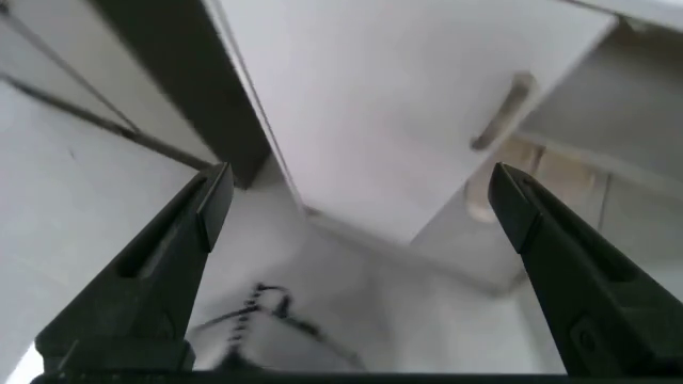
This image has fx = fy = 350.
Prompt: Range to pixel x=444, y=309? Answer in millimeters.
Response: That's 846 mm.

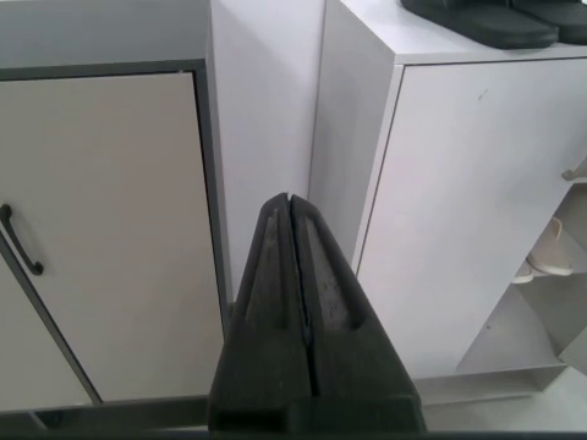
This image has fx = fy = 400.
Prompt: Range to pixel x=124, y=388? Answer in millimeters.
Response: That's 672 mm.

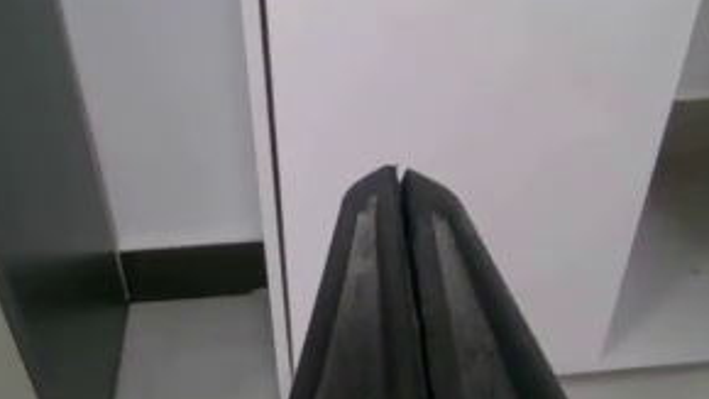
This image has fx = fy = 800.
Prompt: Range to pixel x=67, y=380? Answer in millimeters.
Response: That's 627 mm.

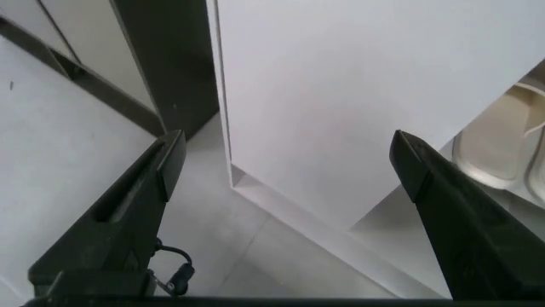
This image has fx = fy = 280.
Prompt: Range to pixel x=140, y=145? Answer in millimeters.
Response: That's 759 mm.

